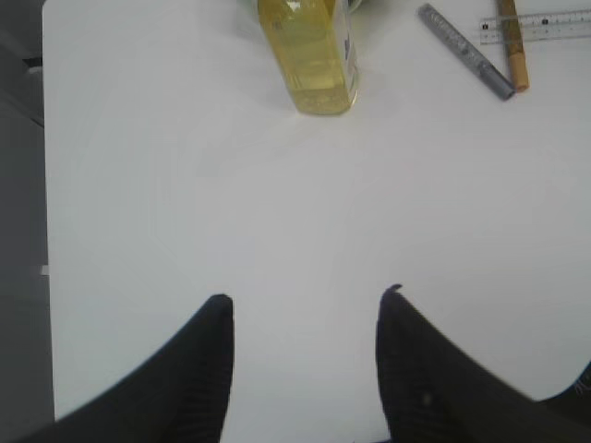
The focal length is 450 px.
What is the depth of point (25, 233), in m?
1.027
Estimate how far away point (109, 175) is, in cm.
47.5
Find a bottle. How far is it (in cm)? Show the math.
Location: (314, 55)
Endpoints: (277, 60), (354, 48)
Size in pixels = sqrt((354 - 277)^2 + (60 - 48)^2) = 78 px
Actual size ≈ 6.7 cm
Distance = focal length * actual size / size in pixels = 450 * 6.7 / 78 = 38.7 cm
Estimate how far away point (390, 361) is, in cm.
10.4
